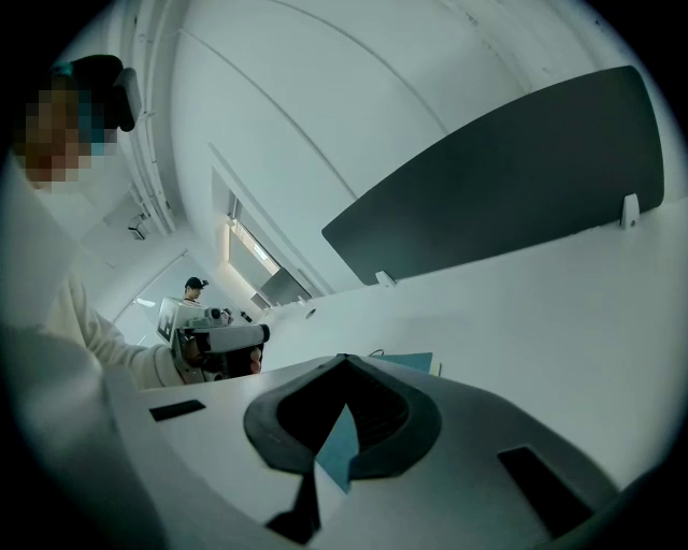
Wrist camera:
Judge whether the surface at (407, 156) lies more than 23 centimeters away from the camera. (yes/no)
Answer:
yes
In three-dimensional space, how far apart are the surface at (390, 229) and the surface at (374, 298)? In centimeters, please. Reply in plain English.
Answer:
Measured in 3D, the distance from the surface at (390, 229) to the surface at (374, 298) is 22.5 centimeters.
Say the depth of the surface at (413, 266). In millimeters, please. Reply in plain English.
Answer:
The distance between the lens and the surface at (413, 266) is 398 millimeters.
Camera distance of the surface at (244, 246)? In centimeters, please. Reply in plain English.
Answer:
The surface at (244, 246) sits 158.3 centimeters from the camera.
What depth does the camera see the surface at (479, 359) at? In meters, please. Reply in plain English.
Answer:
The depth of the surface at (479, 359) is 0.178 meters.
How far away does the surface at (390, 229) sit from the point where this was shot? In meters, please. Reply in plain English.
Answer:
The z-distance from the camera to the surface at (390, 229) is 0.360 meters.
